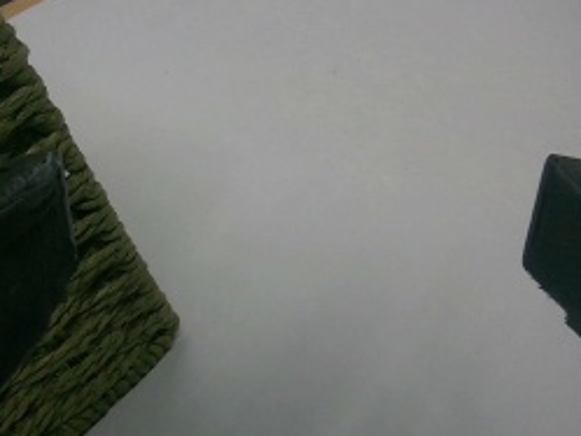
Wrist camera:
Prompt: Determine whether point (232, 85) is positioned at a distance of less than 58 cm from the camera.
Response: yes

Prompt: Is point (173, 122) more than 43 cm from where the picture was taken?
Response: no

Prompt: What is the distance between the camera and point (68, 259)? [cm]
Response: Estimated at 8.5 cm.

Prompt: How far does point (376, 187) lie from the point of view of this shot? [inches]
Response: The depth is 8.1 in.

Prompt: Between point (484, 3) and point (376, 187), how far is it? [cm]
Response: It comes to 16.5 cm.

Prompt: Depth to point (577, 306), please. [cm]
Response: Approximately 8.2 cm.

